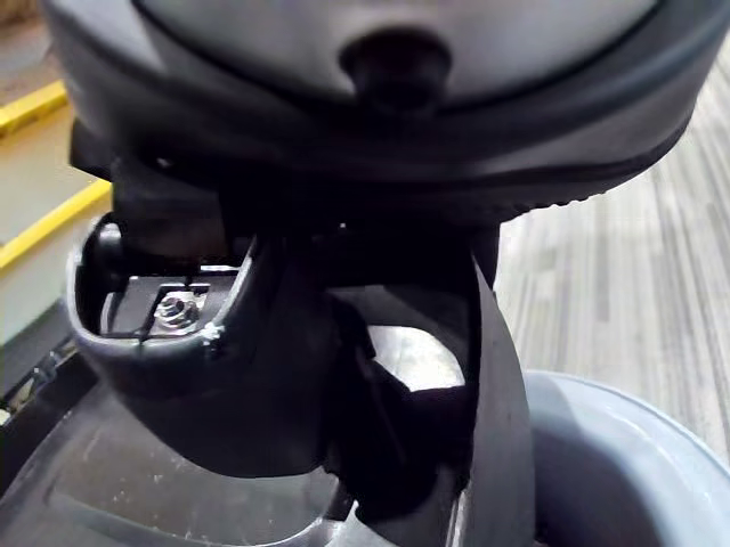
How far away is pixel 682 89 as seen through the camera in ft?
0.180

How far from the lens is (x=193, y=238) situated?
62mm

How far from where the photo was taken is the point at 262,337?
61mm

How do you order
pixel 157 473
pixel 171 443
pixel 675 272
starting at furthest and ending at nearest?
pixel 675 272 → pixel 157 473 → pixel 171 443

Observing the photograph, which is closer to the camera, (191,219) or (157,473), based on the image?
(191,219)

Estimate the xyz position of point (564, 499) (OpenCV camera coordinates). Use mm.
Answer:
(60, 69, 107)

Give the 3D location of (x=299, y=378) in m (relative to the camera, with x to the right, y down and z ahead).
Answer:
(-0.014, 0.020, 0.068)

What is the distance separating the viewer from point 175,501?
0.172 meters

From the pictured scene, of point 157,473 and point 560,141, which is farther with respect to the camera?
point 157,473

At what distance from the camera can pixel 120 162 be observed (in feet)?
0.199

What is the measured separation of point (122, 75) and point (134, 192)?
0.060 ft

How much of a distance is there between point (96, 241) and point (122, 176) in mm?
14

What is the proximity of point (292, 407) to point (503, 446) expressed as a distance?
0.049 meters

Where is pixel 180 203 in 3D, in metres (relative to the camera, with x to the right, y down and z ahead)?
(-0.033, -0.013, 0.059)

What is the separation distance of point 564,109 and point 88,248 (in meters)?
0.087

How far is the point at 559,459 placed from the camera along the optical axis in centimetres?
11.0

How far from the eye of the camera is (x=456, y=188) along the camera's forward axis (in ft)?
0.201

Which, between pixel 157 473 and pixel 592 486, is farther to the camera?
pixel 157 473

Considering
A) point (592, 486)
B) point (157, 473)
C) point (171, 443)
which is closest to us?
point (171, 443)

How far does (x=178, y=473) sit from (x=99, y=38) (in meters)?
0.197

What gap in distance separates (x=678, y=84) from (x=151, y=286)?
94mm

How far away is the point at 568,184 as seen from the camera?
63 millimetres

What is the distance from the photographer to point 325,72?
5.0 centimetres
